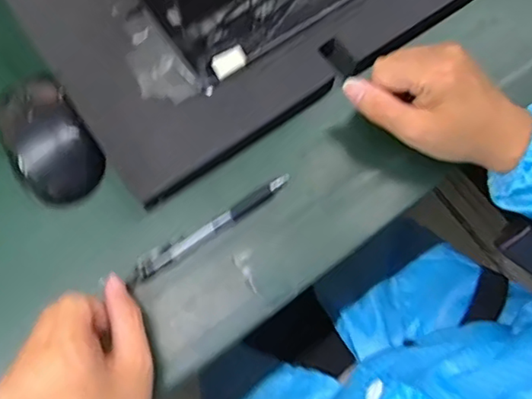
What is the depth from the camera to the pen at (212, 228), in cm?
44.5
